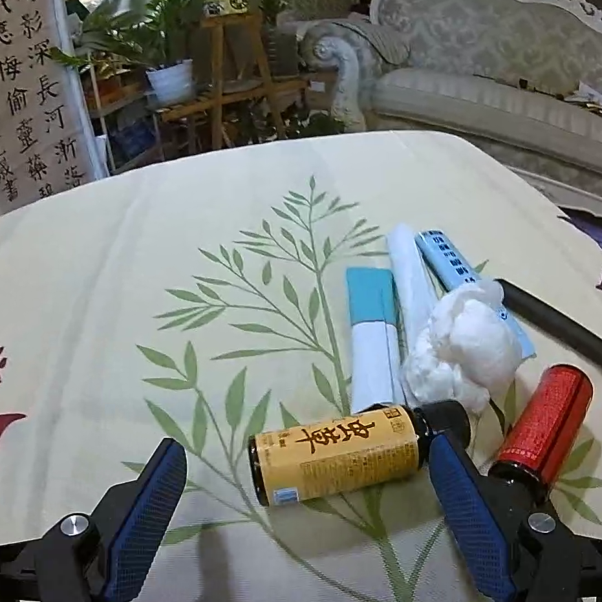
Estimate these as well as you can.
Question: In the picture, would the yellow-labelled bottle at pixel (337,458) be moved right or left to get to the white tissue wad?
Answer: right

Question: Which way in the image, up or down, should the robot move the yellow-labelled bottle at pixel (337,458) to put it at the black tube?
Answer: up

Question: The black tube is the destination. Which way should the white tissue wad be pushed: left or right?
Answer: right

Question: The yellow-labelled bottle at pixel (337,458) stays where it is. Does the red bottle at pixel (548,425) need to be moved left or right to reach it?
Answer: left

